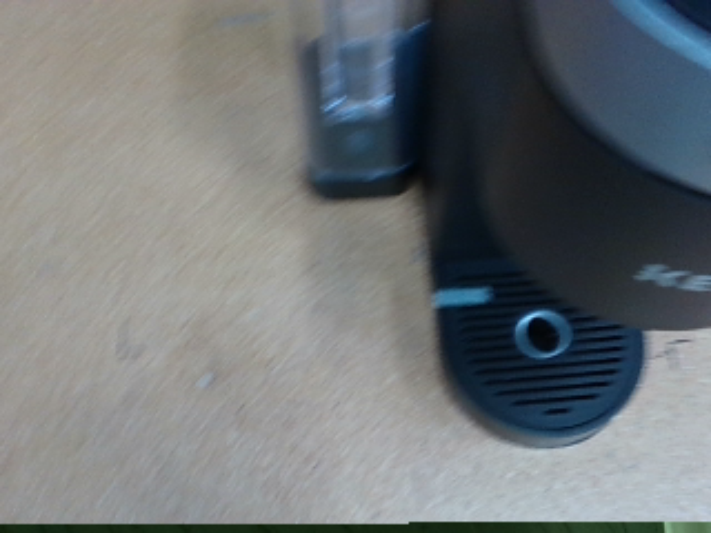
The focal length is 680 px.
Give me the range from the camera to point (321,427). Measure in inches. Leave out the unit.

15.9

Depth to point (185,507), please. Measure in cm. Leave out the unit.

38.6

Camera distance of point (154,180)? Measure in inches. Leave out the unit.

18.8

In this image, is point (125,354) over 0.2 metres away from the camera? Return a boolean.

True

